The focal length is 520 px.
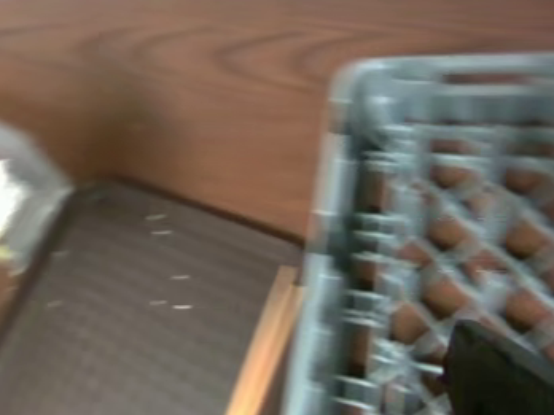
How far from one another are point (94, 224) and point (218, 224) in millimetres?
143

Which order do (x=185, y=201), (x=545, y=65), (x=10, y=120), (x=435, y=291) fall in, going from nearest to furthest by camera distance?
1. (x=545, y=65)
2. (x=435, y=291)
3. (x=185, y=201)
4. (x=10, y=120)

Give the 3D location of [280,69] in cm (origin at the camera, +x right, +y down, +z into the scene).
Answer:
(0.3, -15.1, 56.1)

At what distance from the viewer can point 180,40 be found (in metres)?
0.614

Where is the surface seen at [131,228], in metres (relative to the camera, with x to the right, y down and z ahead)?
(-0.151, 0.022, 0.524)

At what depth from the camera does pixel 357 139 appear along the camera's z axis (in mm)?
441

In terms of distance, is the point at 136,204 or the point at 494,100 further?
the point at 136,204

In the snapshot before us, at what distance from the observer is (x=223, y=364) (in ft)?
1.476

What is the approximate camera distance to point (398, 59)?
41.2 cm

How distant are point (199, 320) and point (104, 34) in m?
0.414

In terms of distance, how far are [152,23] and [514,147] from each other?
440 millimetres

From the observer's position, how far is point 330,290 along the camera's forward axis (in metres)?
0.379

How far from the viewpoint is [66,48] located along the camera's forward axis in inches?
26.08

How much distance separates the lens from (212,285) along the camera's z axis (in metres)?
0.479

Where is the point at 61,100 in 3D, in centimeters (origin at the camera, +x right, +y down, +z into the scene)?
(-27.7, -13.7, 62.6)

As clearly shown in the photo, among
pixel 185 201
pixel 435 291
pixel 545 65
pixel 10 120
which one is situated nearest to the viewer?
pixel 545 65

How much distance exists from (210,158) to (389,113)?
0.185 m

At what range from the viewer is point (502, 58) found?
39.4 cm

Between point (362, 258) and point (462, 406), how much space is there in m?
0.348

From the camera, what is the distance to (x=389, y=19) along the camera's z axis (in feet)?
1.810

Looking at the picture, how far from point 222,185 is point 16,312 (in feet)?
0.839

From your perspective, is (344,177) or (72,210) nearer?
(344,177)

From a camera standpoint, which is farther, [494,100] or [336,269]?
[494,100]
